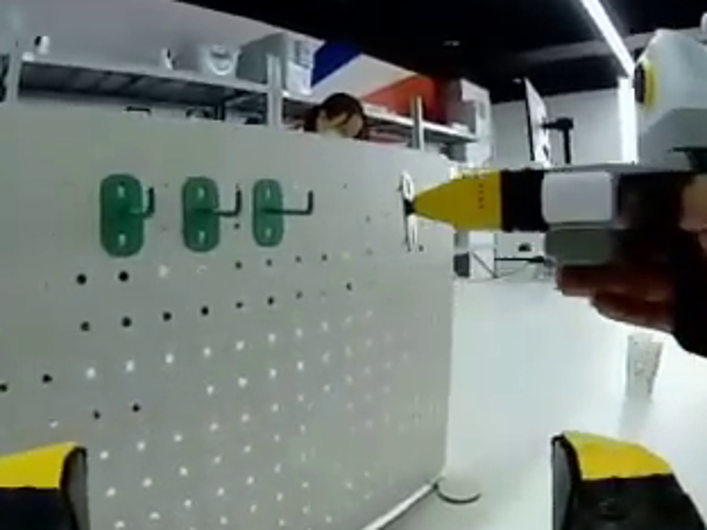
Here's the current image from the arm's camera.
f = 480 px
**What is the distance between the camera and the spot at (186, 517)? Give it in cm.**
Approximately 27.6 cm.

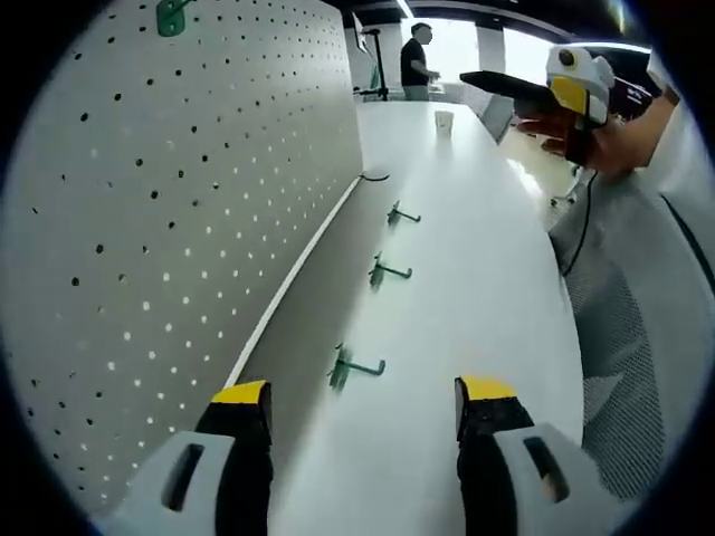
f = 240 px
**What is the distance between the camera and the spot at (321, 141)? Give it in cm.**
Approximately 29.4 cm.

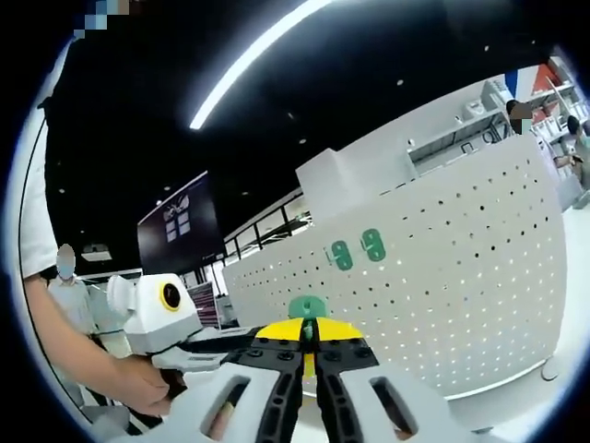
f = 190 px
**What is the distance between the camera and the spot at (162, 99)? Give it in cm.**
Approximately 122.7 cm.

